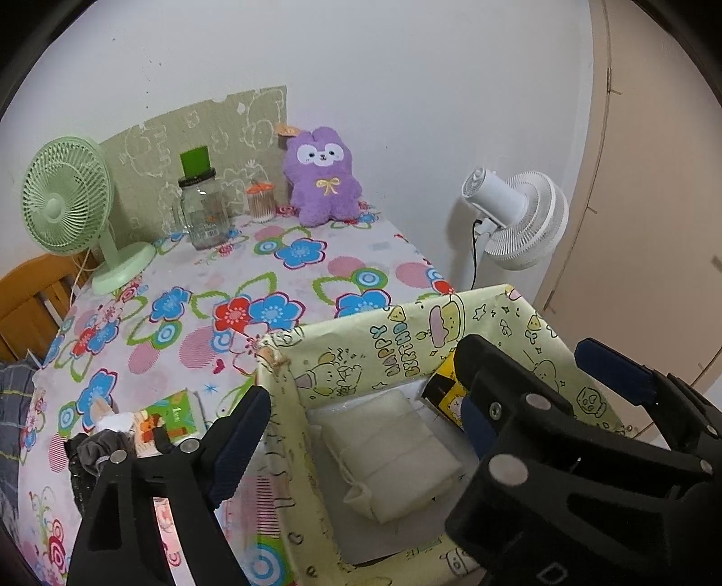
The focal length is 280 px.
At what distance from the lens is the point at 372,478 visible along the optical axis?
156 millimetres

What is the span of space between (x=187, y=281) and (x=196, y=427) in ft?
0.918

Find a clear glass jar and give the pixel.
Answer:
(205, 211)

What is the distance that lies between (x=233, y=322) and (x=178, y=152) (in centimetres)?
43.5

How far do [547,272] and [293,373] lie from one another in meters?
1.273

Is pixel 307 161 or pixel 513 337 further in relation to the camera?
pixel 307 161

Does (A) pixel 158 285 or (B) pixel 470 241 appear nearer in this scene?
(A) pixel 158 285

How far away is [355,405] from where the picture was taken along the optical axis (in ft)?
0.702

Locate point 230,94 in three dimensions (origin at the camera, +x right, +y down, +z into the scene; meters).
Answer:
(-0.270, -0.446, 0.378)

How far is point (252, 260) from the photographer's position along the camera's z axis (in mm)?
412

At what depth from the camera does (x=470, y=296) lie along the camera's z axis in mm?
194

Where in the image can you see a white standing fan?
(518, 216)

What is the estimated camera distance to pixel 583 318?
2.935 feet

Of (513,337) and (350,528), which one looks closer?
(350,528)

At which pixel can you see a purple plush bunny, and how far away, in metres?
(321,180), 0.461 metres

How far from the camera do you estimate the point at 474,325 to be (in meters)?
0.211

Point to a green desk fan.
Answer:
[67,203]

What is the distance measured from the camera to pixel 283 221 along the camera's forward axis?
1.689 ft

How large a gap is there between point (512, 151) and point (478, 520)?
94.4cm

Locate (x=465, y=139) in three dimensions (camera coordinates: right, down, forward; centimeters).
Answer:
(27.7, -47.8, 60.9)

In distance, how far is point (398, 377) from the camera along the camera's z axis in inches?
8.62
